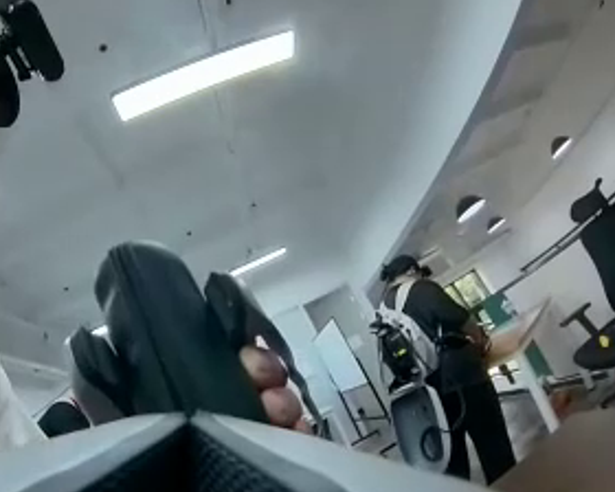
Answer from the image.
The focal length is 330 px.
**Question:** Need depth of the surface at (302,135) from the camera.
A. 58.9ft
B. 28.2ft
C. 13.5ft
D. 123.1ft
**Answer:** C

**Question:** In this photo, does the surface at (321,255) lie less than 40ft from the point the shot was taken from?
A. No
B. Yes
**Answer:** B

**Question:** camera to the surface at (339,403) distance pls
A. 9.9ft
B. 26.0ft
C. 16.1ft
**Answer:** C

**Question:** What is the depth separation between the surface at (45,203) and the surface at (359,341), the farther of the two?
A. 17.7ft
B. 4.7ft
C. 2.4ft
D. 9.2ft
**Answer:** D

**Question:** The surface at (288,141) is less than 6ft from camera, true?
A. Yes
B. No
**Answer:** B

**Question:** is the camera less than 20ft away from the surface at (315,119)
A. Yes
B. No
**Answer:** A

